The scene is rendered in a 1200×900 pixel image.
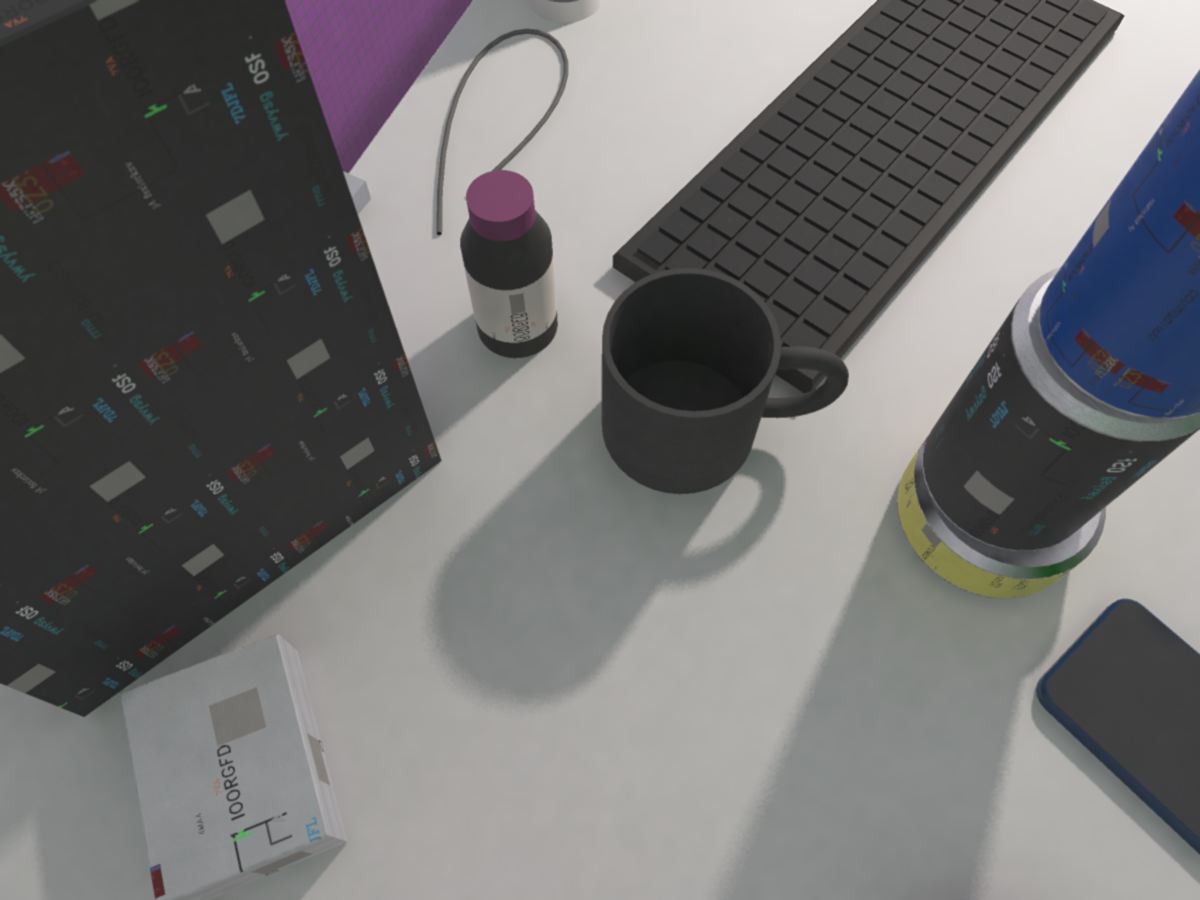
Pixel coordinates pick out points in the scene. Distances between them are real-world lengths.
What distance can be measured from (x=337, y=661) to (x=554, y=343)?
0.194m

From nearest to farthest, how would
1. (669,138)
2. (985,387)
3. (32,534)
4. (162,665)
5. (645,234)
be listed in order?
(32,534) < (985,387) < (162,665) < (645,234) < (669,138)

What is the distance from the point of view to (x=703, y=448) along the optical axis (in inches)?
16.09

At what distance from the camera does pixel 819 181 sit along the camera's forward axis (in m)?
0.521

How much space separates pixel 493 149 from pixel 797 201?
0.183 m

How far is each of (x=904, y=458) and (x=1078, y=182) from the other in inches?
8.76

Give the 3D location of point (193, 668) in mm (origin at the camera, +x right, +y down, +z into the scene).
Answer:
(-168, 90, 382)

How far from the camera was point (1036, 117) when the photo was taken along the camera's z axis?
1.800 ft

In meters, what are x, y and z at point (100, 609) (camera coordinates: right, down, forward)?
(-0.192, 0.061, 0.355)

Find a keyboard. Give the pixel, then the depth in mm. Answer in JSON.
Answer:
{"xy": [870, 159], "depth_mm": 528}

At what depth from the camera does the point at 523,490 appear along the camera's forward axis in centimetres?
45.2

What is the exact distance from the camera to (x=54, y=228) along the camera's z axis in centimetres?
23.1

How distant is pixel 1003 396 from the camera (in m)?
0.333

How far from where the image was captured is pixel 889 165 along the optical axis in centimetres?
52.8

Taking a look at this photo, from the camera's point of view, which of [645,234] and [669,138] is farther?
[669,138]

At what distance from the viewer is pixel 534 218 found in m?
0.418

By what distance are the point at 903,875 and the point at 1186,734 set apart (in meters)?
0.137

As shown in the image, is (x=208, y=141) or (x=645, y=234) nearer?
(x=208, y=141)

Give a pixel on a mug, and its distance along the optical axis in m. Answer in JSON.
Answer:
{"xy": [697, 367], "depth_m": 0.480}
